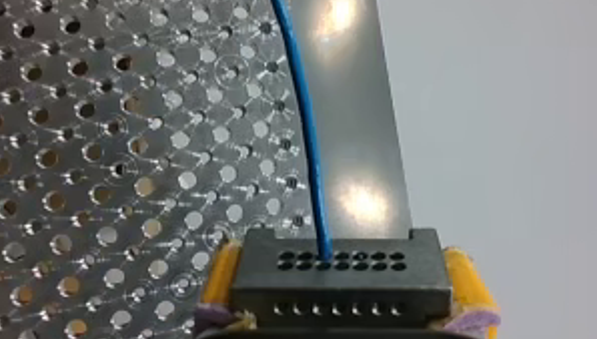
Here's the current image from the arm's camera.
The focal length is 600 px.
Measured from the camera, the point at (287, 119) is 0.308 meters away.
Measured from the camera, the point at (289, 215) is 0.306 meters away.
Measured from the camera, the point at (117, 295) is 0.289 meters away.
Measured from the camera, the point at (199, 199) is 0.298 meters away.
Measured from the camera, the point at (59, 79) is 0.288 meters away.
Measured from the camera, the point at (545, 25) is 0.350 meters away.
